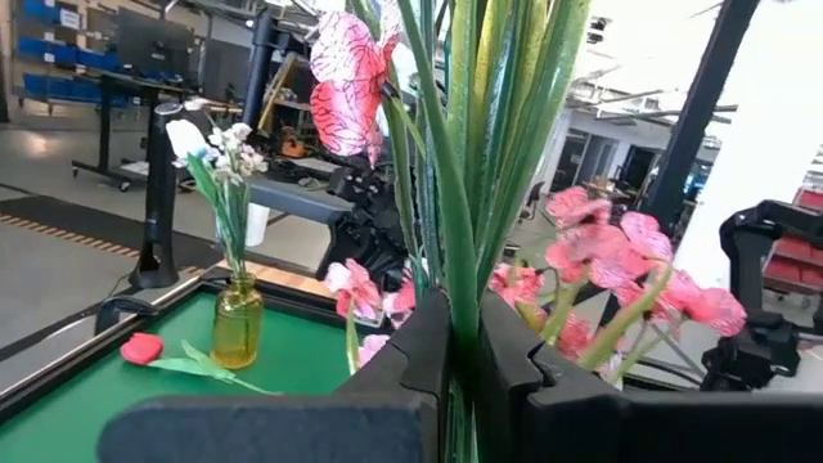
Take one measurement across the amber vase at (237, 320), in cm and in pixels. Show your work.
Actual span ≈ 6.0 cm
Edges: (215, 318), (261, 324)
Span in the image = √((261 - 215)² + (324 - 318)²) = 46 px
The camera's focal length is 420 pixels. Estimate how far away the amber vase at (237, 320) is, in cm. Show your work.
Depth = focal length · actual span / span in the image = 420 · 6.0 / 46 = 54.8 cm
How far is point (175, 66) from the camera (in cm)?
371.9
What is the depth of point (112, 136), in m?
3.947
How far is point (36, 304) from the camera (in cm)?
193.6
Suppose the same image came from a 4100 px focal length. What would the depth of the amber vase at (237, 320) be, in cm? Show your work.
Depth = focal length · actual span / span in the image = 4100 · 6.0 / 46 = 534.8 cm
